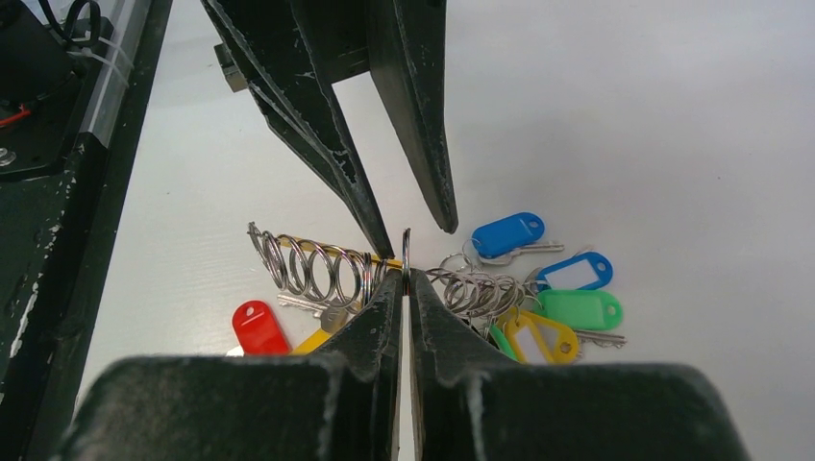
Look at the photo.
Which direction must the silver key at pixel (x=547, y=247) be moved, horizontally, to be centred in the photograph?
left
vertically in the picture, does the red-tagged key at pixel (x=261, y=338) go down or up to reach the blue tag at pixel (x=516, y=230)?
up
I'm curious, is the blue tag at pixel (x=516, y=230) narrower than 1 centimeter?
nope
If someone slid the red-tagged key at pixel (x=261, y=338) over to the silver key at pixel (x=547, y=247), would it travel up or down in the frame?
up
